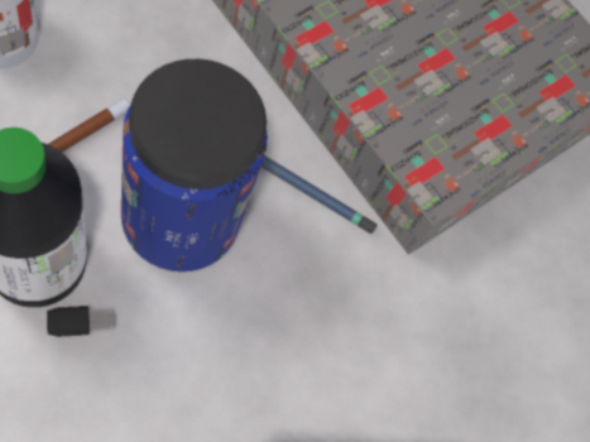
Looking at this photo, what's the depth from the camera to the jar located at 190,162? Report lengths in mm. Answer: Maybe 467 mm.
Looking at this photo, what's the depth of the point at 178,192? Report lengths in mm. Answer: Maybe 479 mm.
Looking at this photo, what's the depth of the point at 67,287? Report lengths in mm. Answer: Maybe 559 mm.
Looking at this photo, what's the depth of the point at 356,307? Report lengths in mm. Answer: Maybe 607 mm.
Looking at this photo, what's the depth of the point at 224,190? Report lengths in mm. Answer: Maybe 484 mm.
